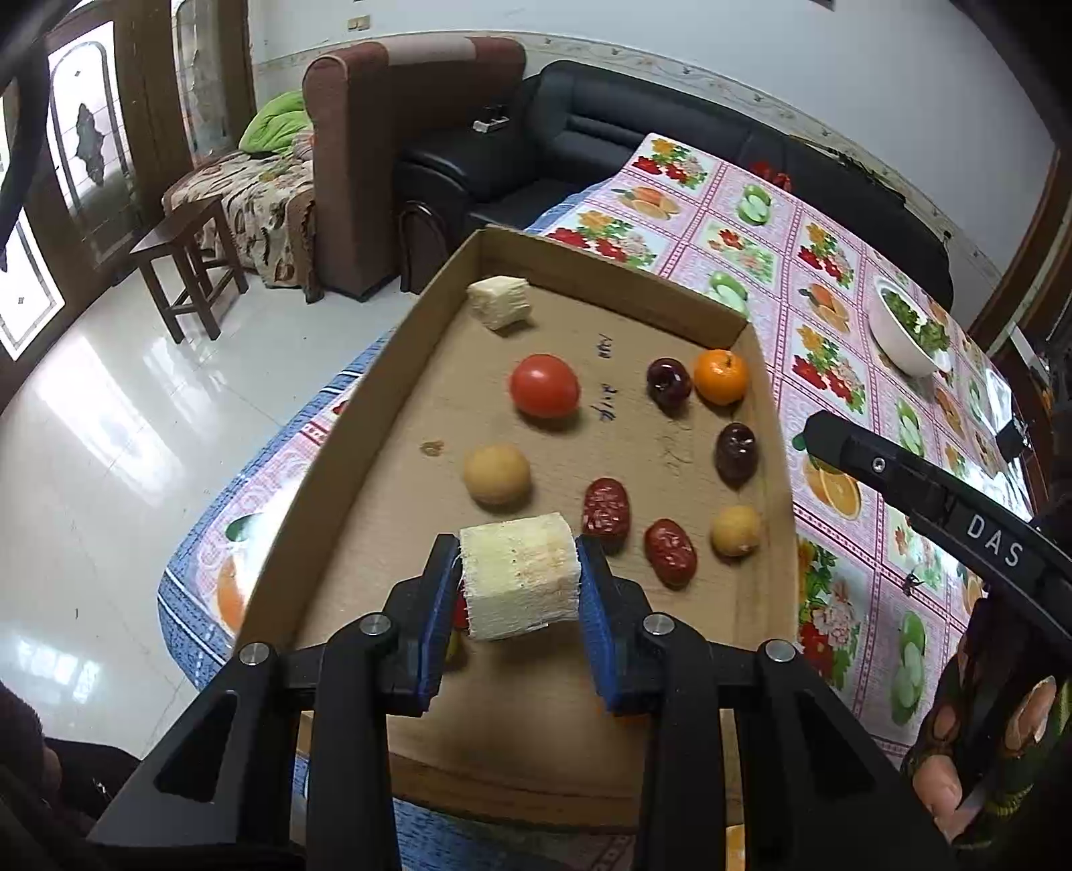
**Question:** If a depth image from this camera shows near things brighter, would the tomato @ (x=545, y=386) appear darker than the pale sugarcane chunk?
**Answer:** yes

**Question:** A curtain is lowered over the photo from its top edge. Which of the tomato @ (x=545, y=386) or the pale sugarcane chunk gets covered first?
**Answer:** the tomato

